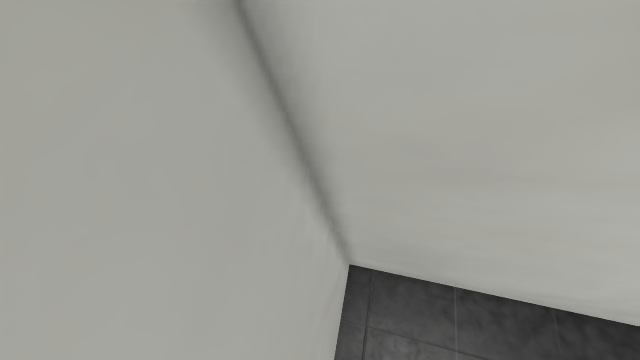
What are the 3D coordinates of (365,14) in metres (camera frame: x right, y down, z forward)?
(0.022, -0.081, 0.112)

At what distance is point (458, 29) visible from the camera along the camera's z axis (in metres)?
0.109

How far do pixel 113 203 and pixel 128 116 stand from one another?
0.029m

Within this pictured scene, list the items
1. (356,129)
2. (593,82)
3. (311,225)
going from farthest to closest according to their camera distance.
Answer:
(311,225)
(356,129)
(593,82)

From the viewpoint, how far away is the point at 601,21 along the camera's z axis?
9.5cm

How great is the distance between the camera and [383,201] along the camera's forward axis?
1.010 ft

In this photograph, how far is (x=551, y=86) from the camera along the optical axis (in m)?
0.123

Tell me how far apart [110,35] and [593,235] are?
0.434 m

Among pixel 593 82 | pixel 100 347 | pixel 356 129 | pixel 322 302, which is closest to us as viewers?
pixel 100 347

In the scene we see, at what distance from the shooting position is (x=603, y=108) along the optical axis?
0.127 metres

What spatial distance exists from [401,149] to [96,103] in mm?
191

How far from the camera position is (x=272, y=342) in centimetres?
22.7

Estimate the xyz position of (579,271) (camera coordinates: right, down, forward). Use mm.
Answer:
(434, 153, 383)

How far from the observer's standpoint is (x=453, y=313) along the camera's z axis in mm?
825

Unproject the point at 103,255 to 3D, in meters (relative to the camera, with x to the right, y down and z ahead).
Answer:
(-0.070, 0.025, 0.075)

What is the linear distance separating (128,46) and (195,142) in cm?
4.1

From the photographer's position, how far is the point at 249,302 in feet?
0.565

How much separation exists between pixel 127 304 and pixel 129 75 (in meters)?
0.081

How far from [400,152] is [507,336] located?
0.969 m

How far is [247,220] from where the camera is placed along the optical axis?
156 mm

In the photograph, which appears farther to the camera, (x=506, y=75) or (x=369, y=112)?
(x=369, y=112)

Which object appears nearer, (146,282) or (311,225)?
(146,282)

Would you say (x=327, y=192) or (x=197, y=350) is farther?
(x=327, y=192)
